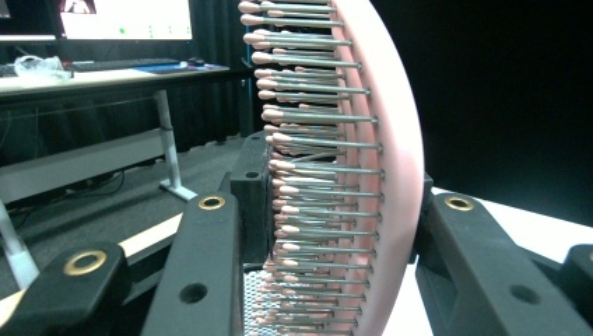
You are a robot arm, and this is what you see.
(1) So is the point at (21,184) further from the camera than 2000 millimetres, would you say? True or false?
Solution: False.
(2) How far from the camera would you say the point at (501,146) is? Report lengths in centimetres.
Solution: 90.8 centimetres.
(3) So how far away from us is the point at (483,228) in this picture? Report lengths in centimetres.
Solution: 6.9 centimetres.
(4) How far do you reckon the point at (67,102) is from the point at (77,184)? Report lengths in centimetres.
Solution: 119.2 centimetres.
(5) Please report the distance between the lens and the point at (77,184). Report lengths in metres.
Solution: 1.805 metres.
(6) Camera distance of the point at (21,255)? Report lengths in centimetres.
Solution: 128.2 centimetres.
